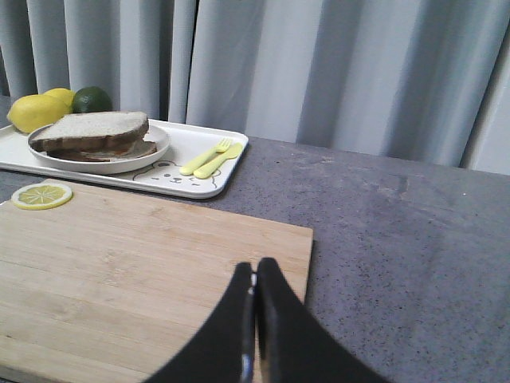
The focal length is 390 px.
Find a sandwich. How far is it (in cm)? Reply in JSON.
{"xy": [103, 136], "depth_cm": 52.8}
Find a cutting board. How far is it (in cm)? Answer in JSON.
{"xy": [114, 275], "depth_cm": 33.4}
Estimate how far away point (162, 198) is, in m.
0.50
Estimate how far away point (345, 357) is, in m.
0.07
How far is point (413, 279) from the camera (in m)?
0.40
